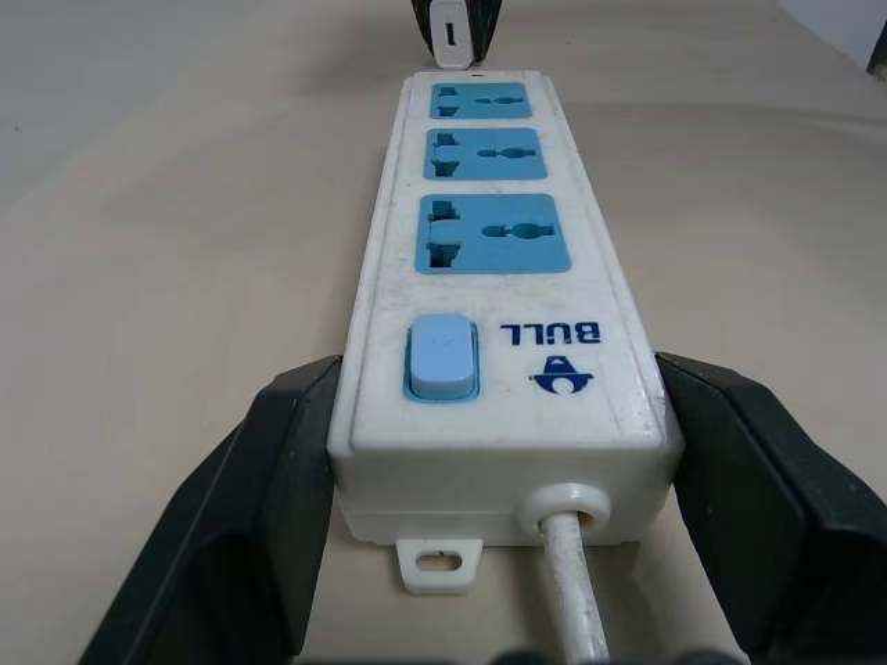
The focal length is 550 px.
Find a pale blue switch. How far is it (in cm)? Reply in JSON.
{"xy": [440, 356], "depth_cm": 8.7}
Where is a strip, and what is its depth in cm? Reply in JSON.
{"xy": [505, 263], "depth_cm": 11.1}
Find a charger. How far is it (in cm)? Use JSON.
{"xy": [455, 35], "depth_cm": 20.9}
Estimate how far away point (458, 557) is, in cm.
9.7
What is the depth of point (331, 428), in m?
0.08
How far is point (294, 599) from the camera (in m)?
0.07
